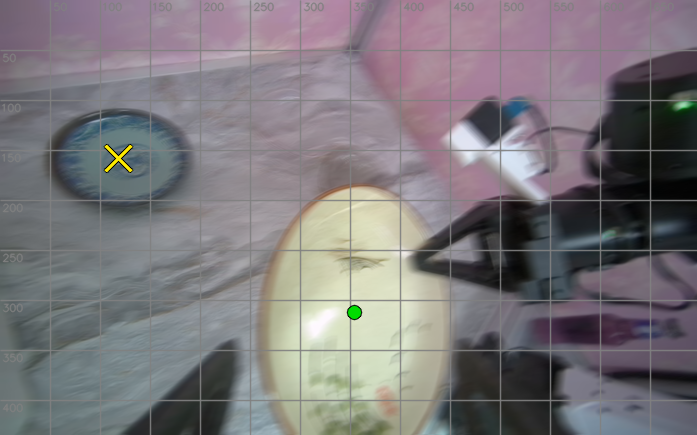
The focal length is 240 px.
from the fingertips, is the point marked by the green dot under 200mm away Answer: Yes.
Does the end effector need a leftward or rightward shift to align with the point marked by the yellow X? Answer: left
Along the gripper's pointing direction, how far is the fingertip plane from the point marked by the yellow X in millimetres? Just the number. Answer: 285
